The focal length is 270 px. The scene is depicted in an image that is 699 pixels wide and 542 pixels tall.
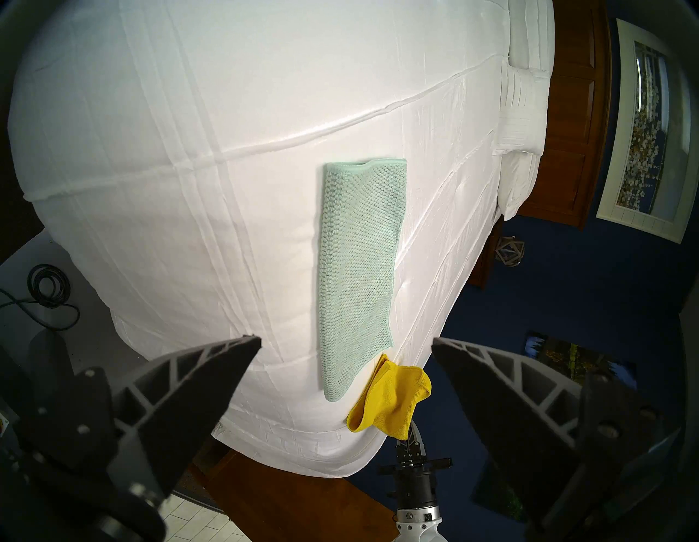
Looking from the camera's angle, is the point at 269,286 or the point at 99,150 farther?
the point at 269,286

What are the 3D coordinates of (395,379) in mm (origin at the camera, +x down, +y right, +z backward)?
(194, 85, -458)

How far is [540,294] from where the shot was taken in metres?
1.96

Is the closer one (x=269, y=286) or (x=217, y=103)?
(x=217, y=103)

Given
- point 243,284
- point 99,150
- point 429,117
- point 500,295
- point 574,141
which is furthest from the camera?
point 500,295

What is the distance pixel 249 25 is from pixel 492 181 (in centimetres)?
126.6

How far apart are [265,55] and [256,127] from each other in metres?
0.05

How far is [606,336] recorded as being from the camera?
1.55 m

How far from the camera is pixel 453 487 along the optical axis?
116.2 centimetres

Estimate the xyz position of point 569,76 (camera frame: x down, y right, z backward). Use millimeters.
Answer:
(-1195, 1377, -1265)

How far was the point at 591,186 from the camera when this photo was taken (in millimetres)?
1537

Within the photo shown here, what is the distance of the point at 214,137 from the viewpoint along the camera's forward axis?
0.15 metres

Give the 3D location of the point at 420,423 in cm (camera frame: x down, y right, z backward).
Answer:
(88.3, 41.7, -144.6)

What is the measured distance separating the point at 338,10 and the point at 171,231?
212 millimetres

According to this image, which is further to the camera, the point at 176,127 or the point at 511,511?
the point at 511,511

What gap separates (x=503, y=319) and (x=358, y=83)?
209.1 centimetres

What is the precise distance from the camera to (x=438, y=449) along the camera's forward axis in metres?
1.32

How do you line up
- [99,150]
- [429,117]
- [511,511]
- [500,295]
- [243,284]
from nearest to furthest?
1. [99,150]
2. [243,284]
3. [429,117]
4. [511,511]
5. [500,295]

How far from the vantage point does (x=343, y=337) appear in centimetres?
30.0

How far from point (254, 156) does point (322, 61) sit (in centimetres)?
9.5

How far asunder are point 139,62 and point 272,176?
102 millimetres

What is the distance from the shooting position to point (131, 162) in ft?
0.46

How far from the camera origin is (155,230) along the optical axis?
0.572 ft
